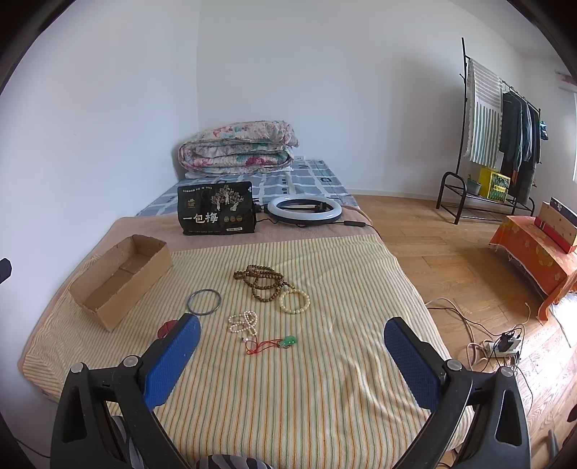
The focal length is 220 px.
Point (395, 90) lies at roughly 1.349 m from the camera.
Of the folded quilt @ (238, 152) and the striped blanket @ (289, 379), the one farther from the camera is the folded quilt.
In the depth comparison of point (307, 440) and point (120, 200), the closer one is point (307, 440).
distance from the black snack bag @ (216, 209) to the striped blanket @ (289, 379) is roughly 0.496 m
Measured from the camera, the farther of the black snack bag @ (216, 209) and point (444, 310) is point (444, 310).
